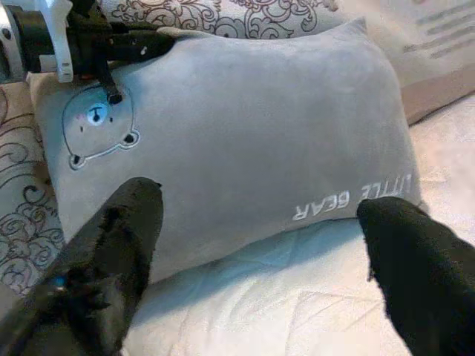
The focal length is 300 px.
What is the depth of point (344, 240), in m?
0.35
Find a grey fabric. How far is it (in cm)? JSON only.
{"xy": [266, 137], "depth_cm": 28.0}
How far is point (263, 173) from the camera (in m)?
0.29
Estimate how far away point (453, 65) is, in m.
0.57
